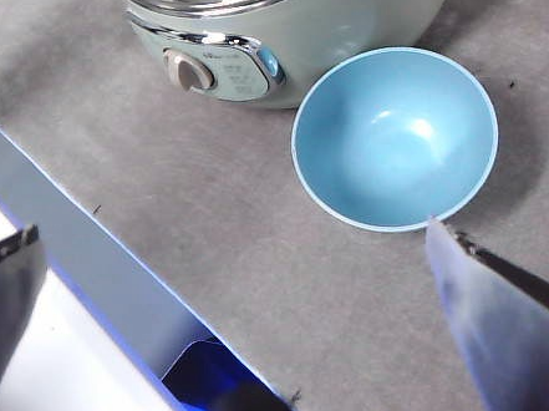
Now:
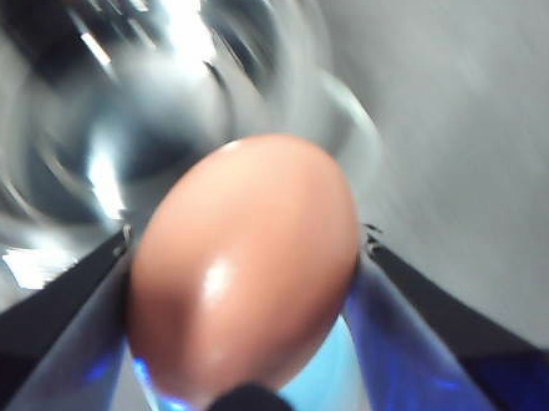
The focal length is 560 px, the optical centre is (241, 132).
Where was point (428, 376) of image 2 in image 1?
on the gripper
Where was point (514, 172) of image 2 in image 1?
out of view
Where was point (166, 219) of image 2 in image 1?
moved
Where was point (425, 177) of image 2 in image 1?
out of view
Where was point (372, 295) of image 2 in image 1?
on the gripper
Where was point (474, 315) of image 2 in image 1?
on the gripper
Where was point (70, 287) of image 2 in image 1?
on the gripper
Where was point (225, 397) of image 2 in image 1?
on the gripper
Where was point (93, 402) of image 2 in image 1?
on the gripper
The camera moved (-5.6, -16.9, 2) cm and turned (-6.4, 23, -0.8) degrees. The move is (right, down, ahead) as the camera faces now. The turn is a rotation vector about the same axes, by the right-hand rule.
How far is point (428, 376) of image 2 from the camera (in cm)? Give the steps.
Same point in image 1: it moves with the camera, so can't triangulate
Estimated depth ≈ 8.6 cm
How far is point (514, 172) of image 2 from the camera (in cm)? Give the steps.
Same point in image 1: out of view, so can't triangulate
Estimated depth ≈ 41.7 cm
